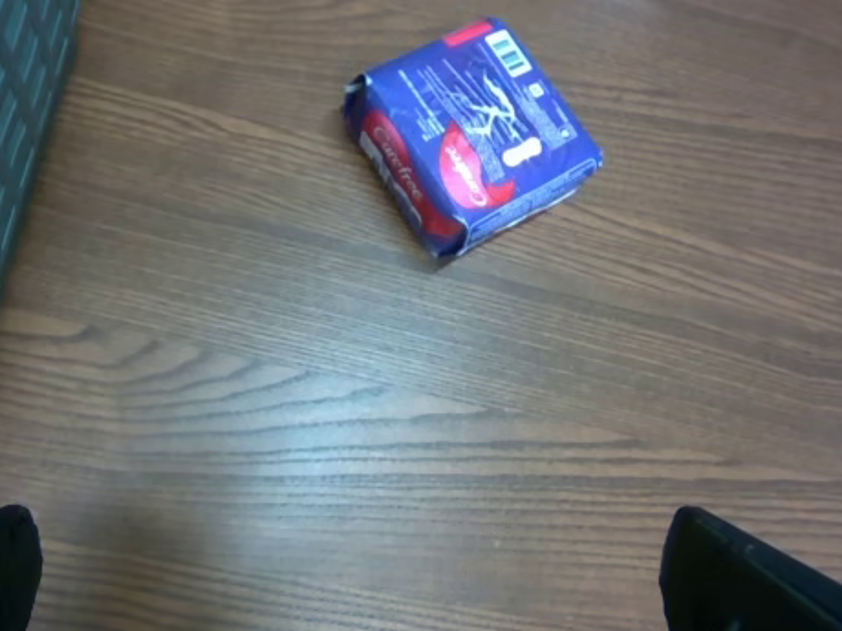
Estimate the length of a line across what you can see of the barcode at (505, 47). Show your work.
True size ≈ 3.3 cm
Edges: (495, 33), (523, 73)
Size in the image = √((523 - 495)² + (73 - 33)²) = 49 px
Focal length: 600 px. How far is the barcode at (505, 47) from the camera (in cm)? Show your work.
Distance from the camera = focal length × true size / size in the image = 600 × 3.3 / 49 = 40.4 cm
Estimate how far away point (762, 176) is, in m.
0.469
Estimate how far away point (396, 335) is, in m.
0.385
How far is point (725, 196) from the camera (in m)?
0.458
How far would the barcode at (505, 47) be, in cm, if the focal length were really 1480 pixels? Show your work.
Distance from the camera = focal length × true size / size in the image = 1480 × 3.3 / 49 = 99.7 cm
